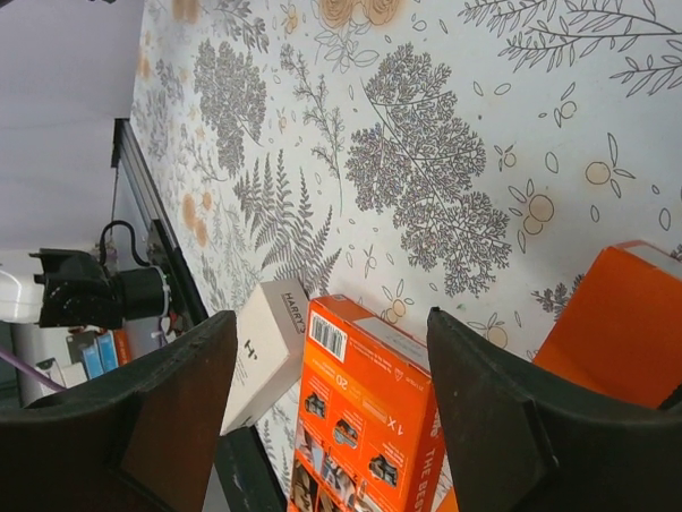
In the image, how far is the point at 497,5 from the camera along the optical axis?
184mm

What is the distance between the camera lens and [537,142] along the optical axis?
0.18 meters

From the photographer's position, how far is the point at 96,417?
6.4 centimetres

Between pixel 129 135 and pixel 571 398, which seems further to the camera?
pixel 129 135

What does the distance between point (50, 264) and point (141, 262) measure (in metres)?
0.11

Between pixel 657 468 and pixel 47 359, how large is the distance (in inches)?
37.01

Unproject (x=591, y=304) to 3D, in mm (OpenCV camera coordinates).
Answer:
(81, 16, 143)

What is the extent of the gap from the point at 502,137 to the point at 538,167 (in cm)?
2.1

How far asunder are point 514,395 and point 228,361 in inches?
3.43

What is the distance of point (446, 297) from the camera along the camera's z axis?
21.9 centimetres

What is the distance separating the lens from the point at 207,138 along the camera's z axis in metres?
0.43

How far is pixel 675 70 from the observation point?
0.14m

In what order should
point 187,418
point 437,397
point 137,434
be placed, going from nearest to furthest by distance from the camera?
point 137,434 → point 187,418 → point 437,397

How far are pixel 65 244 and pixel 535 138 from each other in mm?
865

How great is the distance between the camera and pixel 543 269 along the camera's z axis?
179 millimetres

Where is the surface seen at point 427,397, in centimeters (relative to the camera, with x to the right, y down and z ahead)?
(4.0, 6.4, 20.2)

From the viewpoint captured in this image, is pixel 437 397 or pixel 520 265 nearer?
pixel 437 397

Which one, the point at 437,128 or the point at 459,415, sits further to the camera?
the point at 437,128

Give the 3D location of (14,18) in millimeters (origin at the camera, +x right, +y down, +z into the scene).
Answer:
(-390, -283, 527)

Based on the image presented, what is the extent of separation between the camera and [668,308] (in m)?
0.13

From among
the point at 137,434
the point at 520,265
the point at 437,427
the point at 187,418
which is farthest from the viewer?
the point at 437,427

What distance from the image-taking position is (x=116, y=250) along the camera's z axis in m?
0.80
